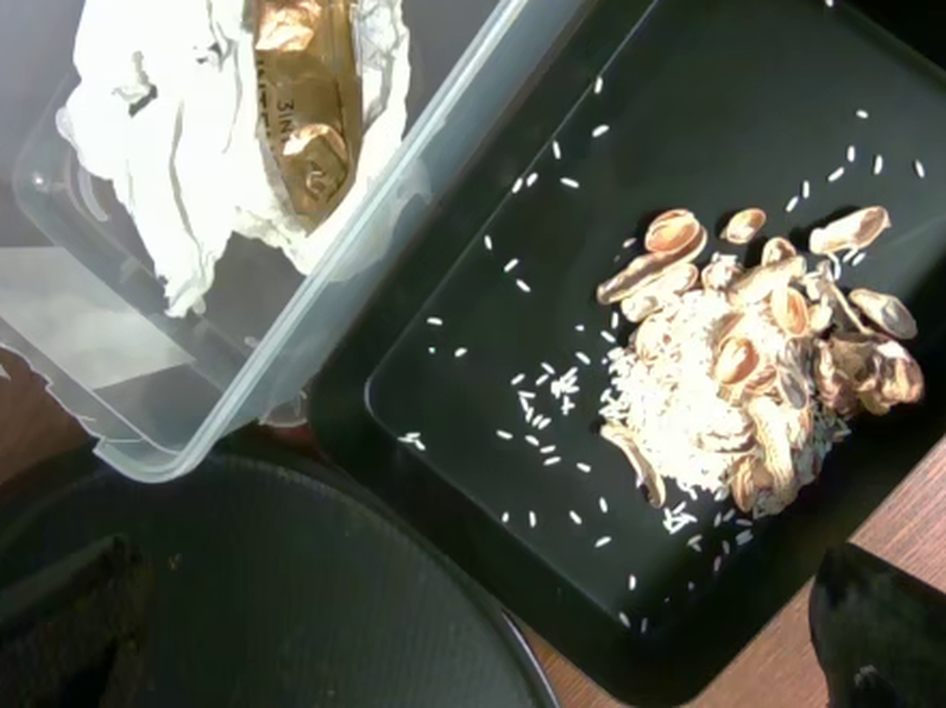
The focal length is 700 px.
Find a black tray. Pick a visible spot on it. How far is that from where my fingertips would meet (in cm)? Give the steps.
Where the fingertips would meet: pixel (475, 576), depth: about 9.5 cm
Black tray: pixel (743, 67), depth: about 27.1 cm
Forward = object depth - fingertip depth = 27.1 - 9.5 = 17.6 cm
Right of the fingertips: about 10.4 cm
Down from the fingertips: about -13.3 cm
Straight-line distance = sqrt(forward^2 + right^2 + down^2) = sqrt(17.6^2 + 10.4^2 + (-13.3)^2) = 24.4 cm
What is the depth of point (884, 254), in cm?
26.5
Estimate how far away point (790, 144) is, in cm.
26.9
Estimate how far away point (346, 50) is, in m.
0.277
